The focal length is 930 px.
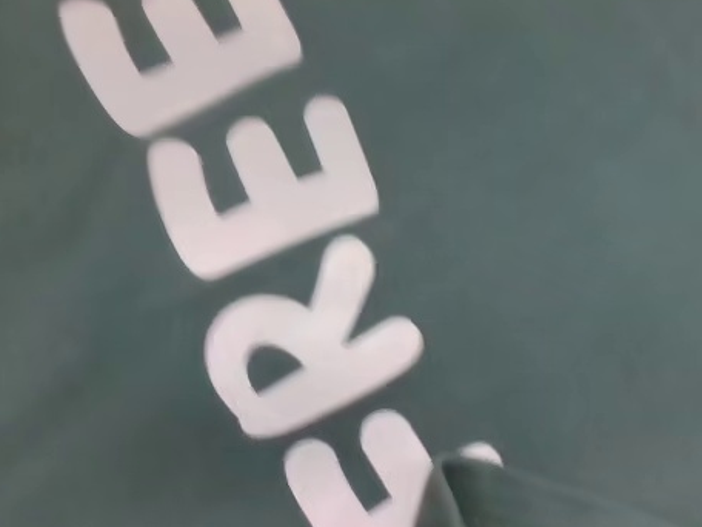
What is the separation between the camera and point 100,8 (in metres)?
0.236

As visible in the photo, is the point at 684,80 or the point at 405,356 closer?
the point at 405,356

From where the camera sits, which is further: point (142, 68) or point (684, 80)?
point (684, 80)

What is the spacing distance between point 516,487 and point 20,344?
0.122 metres

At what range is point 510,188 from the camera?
0.249m

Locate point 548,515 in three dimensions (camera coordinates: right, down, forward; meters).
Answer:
(0.048, 0.061, 0.228)

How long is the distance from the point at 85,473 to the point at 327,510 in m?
0.056

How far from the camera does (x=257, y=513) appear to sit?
0.698ft

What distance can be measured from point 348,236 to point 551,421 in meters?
0.069

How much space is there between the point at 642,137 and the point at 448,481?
11.1cm

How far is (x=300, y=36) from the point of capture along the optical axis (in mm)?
246

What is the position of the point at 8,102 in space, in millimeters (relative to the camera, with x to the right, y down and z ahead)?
(-82, -39, 224)

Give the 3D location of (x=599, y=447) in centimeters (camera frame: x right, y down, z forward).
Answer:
(6.2, 4.6, 23.5)

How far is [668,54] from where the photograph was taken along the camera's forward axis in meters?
0.272

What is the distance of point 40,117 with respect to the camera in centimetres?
22.5

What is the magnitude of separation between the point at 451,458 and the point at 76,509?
88mm

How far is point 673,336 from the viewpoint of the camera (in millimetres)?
248

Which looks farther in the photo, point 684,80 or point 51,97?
point 684,80

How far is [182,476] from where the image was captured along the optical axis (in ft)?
0.691

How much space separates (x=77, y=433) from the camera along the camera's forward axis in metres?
0.208

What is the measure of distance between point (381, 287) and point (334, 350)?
0.020 meters
